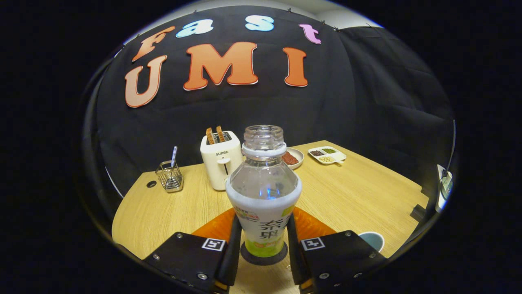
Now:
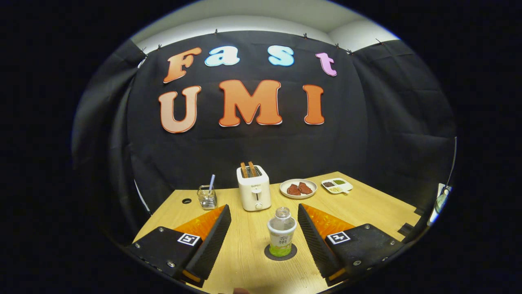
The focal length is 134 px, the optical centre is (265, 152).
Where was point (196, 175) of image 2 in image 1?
[161, 152]
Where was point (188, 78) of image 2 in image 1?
[156, 51]
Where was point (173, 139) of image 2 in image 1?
[136, 114]
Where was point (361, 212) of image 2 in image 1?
[362, 187]
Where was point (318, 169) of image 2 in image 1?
[303, 136]
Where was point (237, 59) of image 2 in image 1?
[210, 28]
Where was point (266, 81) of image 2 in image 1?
[240, 43]
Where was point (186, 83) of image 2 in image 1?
[153, 56]
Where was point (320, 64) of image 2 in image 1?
[303, 33]
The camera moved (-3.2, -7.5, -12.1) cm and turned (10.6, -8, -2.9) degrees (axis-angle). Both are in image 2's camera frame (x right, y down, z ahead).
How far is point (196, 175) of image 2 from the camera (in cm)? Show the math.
Match in image 1: (161, 152)
Lens distortion: too large to triangulate
Depth: about 70.0 cm
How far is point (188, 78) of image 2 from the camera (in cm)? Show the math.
Match in image 1: (156, 51)
Lens distortion: too large to triangulate
Depth: about 57.8 cm
